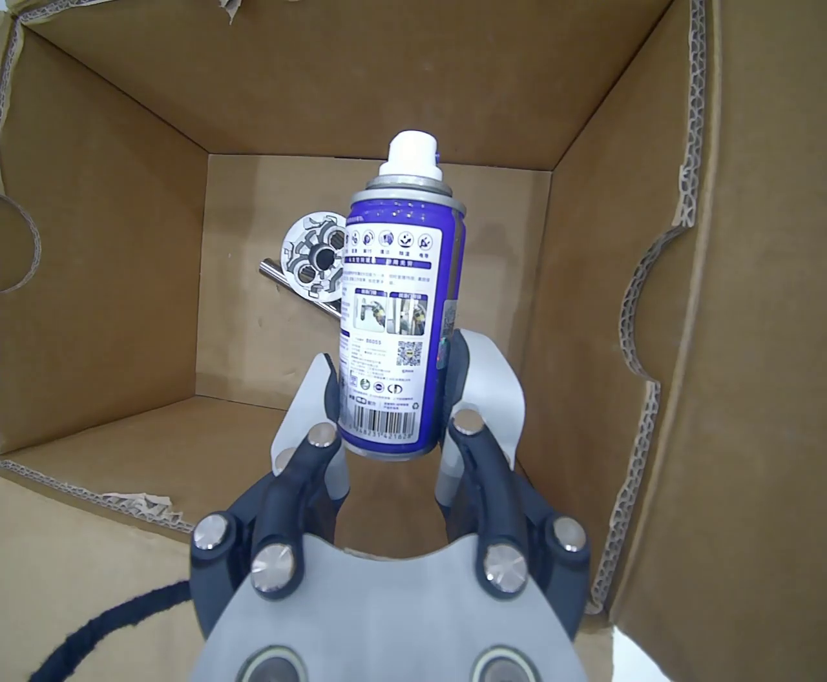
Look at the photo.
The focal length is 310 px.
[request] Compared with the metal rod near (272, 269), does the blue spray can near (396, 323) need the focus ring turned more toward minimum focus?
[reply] yes
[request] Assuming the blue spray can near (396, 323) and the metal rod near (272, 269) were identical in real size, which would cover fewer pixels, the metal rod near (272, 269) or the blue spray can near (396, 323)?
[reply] the metal rod
